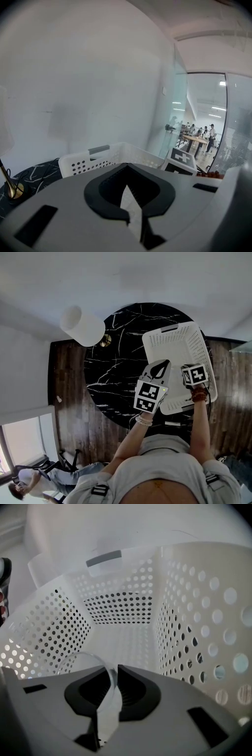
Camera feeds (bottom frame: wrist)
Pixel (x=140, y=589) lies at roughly 16.1 cm from the camera.
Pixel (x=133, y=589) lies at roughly 16.3 cm from the camera.
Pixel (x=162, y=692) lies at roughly 4.9 cm from the camera.
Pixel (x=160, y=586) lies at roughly 14.2 cm from the camera.
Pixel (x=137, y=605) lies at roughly 19.6 cm from the camera.
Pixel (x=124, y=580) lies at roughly 14.8 cm from the camera.
